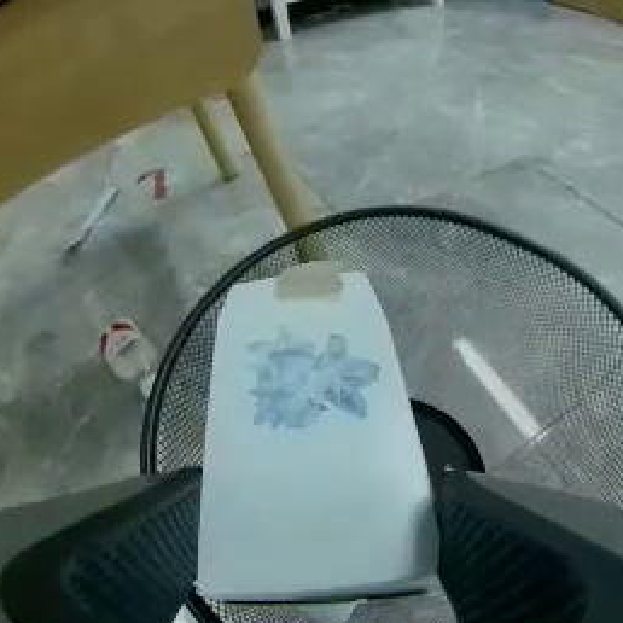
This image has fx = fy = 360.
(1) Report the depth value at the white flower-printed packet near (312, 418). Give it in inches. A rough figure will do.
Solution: 4 inches
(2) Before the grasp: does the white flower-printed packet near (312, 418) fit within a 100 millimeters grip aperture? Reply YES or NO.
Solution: YES
